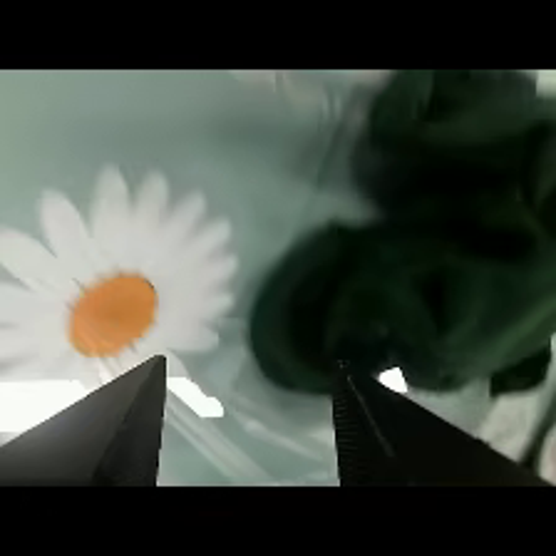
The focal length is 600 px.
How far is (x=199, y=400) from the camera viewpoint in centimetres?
28.5

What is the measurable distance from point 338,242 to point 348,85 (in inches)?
3.01

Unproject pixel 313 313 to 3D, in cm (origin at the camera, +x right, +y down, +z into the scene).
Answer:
(2.8, 1.4, 30.9)

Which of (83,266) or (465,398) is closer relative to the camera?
(83,266)

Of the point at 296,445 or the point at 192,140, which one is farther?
the point at 296,445

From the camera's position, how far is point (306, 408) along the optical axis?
0.347 meters

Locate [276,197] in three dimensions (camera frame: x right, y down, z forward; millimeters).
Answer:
(8, -41, 269)

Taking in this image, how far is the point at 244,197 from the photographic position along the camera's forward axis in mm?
257

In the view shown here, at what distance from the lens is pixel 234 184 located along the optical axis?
0.251 meters

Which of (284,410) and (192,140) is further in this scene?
(284,410)

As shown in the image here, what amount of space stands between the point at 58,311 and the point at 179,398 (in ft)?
0.266

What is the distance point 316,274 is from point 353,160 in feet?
0.196

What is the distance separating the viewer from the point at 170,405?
0.893 ft

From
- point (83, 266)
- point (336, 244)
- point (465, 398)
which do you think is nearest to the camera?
point (83, 266)

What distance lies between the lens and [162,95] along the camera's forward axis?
215 millimetres

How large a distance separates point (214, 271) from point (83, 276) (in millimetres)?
61

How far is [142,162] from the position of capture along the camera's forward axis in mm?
219

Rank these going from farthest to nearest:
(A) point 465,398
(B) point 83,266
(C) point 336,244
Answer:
(A) point 465,398 → (C) point 336,244 → (B) point 83,266

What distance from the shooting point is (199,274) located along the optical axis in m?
0.255

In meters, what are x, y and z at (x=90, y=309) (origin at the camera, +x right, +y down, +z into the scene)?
(-0.064, 0.008, 0.225)

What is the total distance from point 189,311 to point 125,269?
4.0 centimetres

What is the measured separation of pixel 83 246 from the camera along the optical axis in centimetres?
21.4
